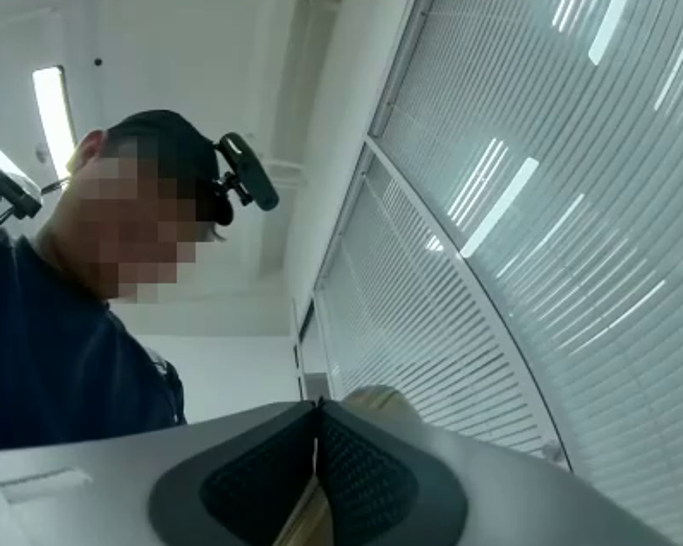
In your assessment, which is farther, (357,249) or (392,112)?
(357,249)

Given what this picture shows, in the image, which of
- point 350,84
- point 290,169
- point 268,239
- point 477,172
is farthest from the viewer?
point 268,239

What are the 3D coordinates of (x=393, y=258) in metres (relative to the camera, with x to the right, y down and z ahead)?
(0.188, -0.052, 0.920)

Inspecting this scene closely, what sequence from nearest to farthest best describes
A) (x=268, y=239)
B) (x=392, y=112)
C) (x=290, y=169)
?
(x=392, y=112), (x=290, y=169), (x=268, y=239)

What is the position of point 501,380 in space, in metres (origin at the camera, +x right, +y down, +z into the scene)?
(0.339, 0.222, 0.478)

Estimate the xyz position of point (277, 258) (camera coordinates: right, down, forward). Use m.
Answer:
(-0.709, -0.163, 2.778)

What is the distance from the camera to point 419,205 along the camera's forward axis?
760 mm

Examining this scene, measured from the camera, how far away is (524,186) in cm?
45.5

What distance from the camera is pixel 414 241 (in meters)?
0.806

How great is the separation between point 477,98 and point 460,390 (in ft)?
2.380

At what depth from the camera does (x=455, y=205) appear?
64.1cm

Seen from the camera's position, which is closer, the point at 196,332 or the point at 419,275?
the point at 419,275

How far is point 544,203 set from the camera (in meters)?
0.415

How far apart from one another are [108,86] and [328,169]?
1979 millimetres

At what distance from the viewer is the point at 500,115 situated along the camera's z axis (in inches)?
19.34

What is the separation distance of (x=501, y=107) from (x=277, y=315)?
2358mm

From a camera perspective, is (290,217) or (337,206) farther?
(290,217)

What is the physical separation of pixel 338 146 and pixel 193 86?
1366 millimetres

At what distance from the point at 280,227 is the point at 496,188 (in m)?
2.236

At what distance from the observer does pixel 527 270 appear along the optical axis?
17.76 inches

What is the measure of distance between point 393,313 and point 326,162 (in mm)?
1132

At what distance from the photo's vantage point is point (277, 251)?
8.916 feet

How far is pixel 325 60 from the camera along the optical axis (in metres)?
1.666
